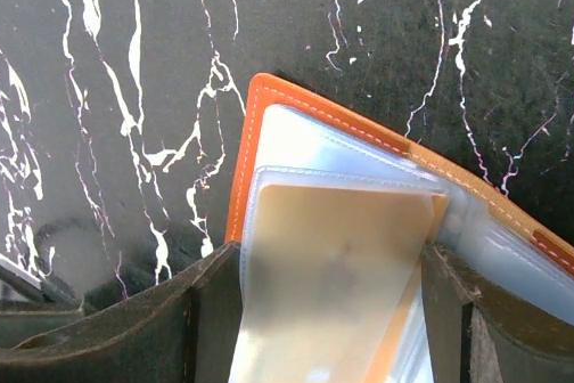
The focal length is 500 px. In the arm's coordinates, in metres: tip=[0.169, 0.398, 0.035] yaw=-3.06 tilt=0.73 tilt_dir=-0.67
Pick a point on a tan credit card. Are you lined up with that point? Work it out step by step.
Tan credit card: pixel (341, 315)
Spot straight below the gripper: (331, 252)
Error right in the picture: about 0.006 m
Error up in the picture: about -0.019 m
Picture right, in the arm's axes = (cos(yaw), sin(yaw)) = (cos(-3.06), sin(-3.06)) = (-0.997, -0.082)
Picture up, in the arm's axes = (-sin(yaw), cos(yaw)) = (0.082, -0.997)
Move = error right * picture right + error up * picture up = 0.006 * (-0.997, -0.082) + (-0.019) * (0.082, -0.997) = (-0.008, 0.018) m
New position = tip + move = (0.169, 0.398) + (-0.008, 0.018) = (0.161, 0.416) m
Distance to move = sqrt((-0.008)^2 + 0.018^2) = 0.01970 m
Lined up (within 0.02 m)? 0.01970 < 0.02, so yes
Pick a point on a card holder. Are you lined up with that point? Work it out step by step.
Card holder: pixel (511, 225)
Spot straight below the gripper: (331, 252)
Error right in the picture: about 0.047 m
Error up in the picture: about 0.014 m
Picture right, in the arm's axes = (cos(yaw), sin(yaw)) = (cos(-3.06), sin(-3.06)) = (-0.997, -0.082)
Picture up, in the arm's axes = (-sin(yaw), cos(yaw)) = (0.082, -0.997)
Move = error right * picture right + error up * picture up = 0.047 * (-0.997, -0.082) + 0.014 * (0.082, -0.997) = (-0.046, -0.018) m
New position = tip + move = (0.169, 0.398) + (-0.046, -0.018) = (0.123, 0.380) m
Distance to move = sqrt((-0.046)^2 + (-0.018)^2) = 0.049 m
Lined up (within 0.02 m)? 0.049 >= 0.02, so no
